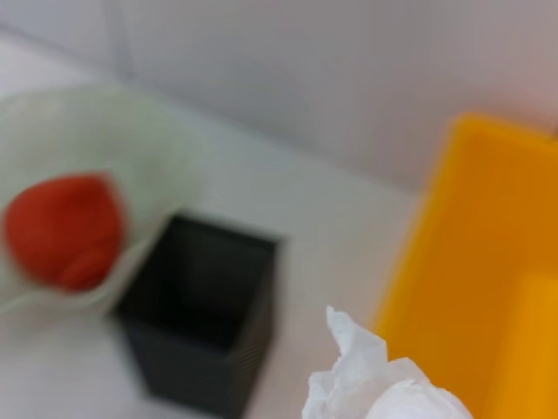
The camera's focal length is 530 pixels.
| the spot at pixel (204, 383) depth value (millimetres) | 314 |
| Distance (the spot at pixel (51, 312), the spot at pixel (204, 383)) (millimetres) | 147 |
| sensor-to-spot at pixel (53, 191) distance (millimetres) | 368 |
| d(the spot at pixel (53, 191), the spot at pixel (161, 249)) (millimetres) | 115 |
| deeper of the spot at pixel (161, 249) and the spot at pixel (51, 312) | spot at pixel (51, 312) |
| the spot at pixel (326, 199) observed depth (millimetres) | 455 |
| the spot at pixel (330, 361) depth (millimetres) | 366 |
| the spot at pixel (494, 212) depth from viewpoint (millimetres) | 407 |
